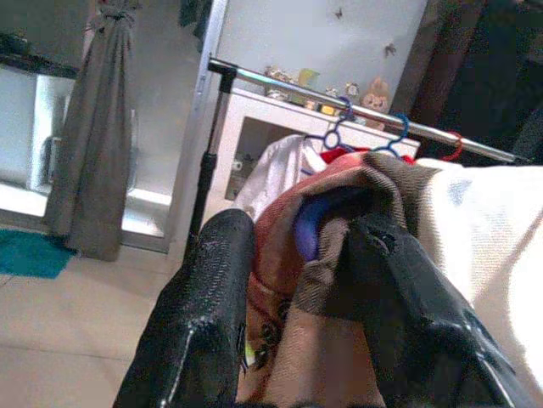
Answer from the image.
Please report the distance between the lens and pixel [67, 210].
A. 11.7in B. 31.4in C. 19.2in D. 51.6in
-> D
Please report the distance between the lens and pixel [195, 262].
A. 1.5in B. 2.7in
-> B
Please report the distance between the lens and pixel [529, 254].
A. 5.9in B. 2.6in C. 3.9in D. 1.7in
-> C
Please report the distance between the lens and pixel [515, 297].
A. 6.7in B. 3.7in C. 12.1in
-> B
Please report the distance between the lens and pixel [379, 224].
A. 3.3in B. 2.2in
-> A
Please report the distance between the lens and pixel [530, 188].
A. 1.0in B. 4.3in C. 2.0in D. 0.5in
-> B
